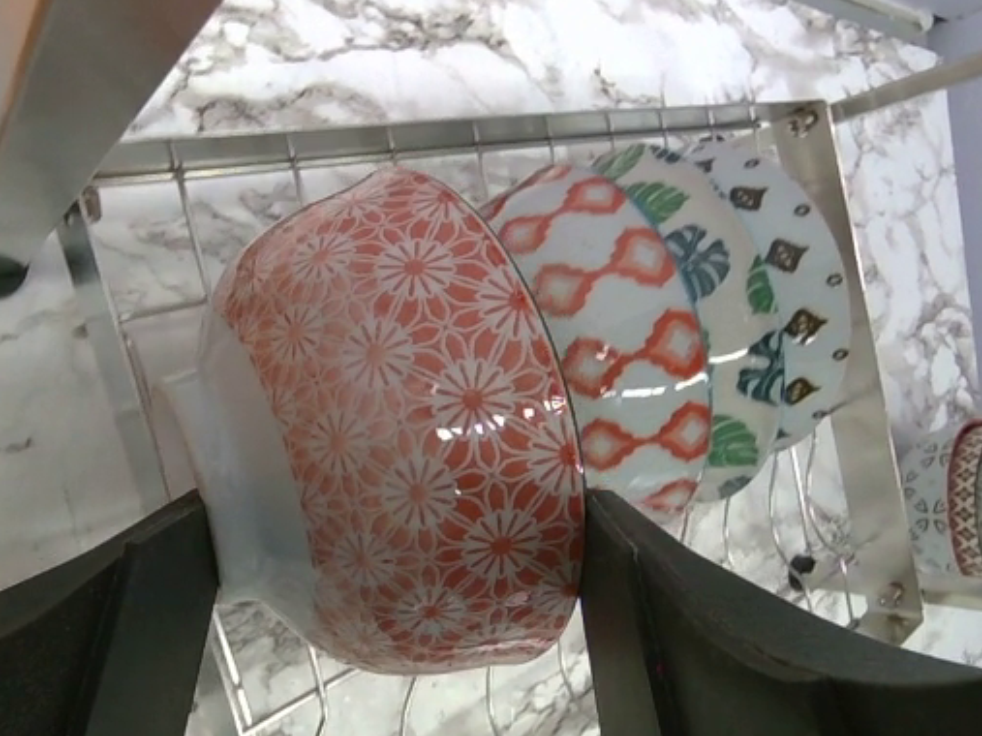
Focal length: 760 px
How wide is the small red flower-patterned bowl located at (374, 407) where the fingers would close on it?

Approx. 6.5 cm.

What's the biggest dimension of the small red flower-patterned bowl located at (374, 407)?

Approx. 9.3 cm.

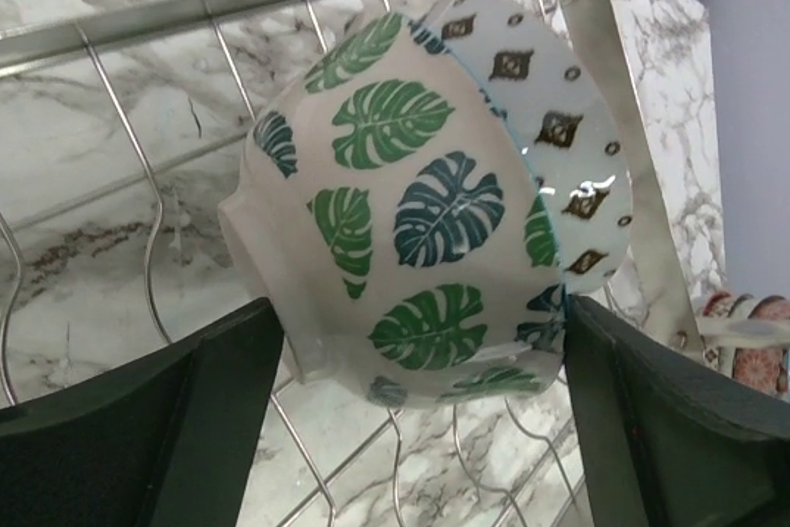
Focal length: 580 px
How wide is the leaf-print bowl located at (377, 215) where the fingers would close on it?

Approx. 6.4 cm.

